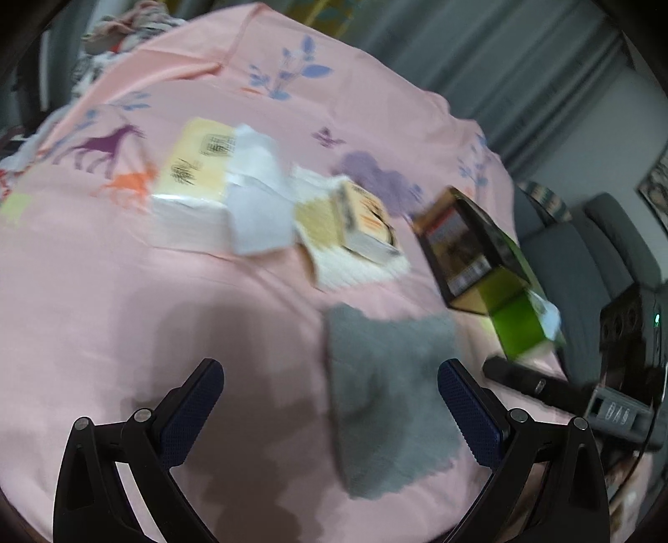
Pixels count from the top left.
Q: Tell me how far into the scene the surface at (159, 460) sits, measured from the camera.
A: 4.4 centimeters
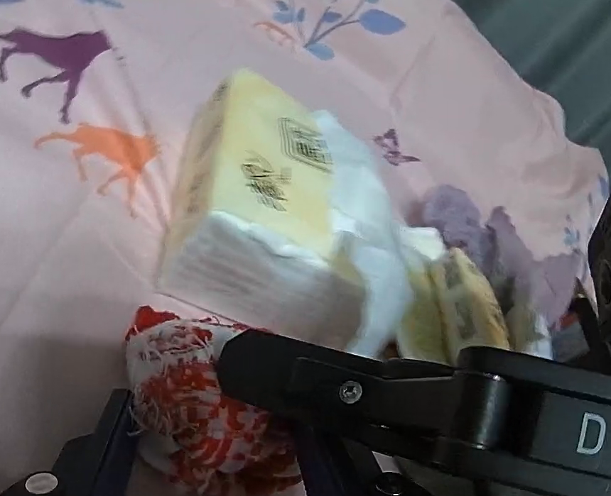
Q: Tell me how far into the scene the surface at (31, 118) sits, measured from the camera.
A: 16.2 centimeters
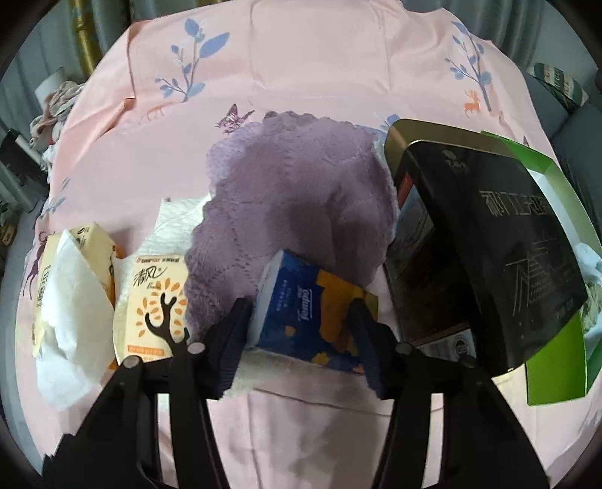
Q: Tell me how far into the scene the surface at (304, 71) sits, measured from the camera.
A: 30.7 centimeters
